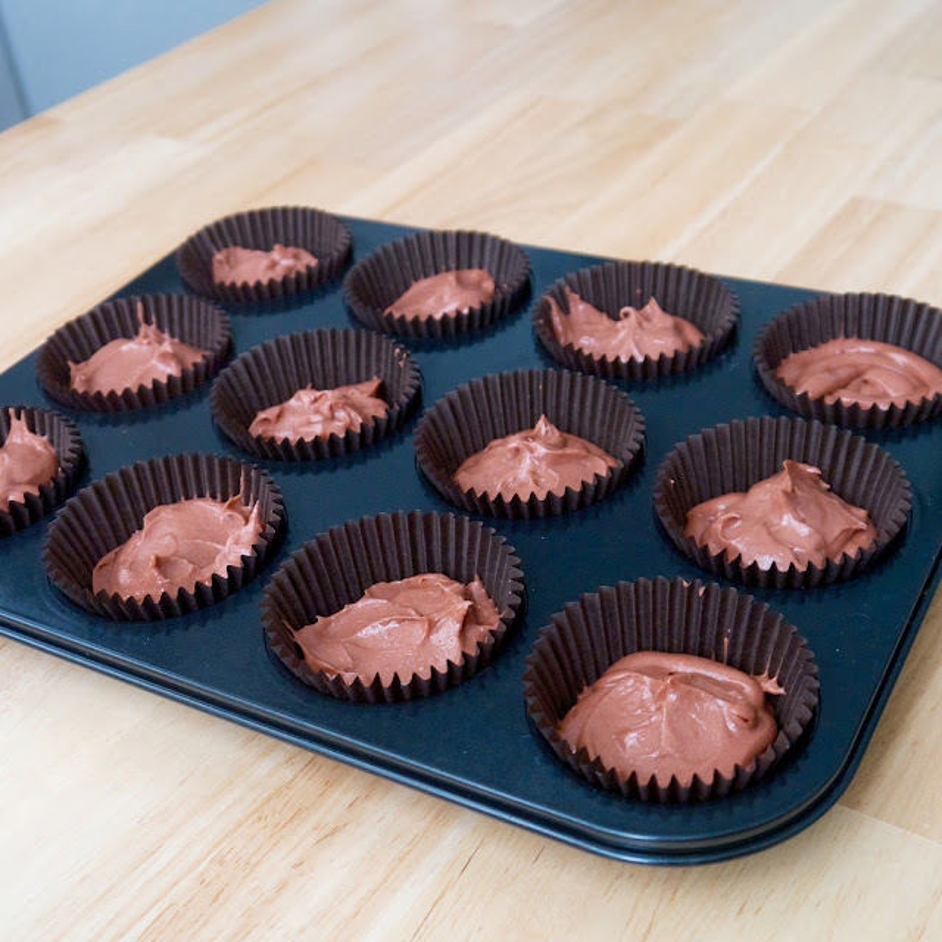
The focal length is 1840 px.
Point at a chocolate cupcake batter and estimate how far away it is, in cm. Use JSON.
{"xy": [671, 719], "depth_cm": 43.0}
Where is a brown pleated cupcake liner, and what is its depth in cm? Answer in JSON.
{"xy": [668, 633], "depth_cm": 46.6}
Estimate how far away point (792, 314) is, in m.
0.576
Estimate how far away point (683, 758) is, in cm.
42.7
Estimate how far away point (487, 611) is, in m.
0.477
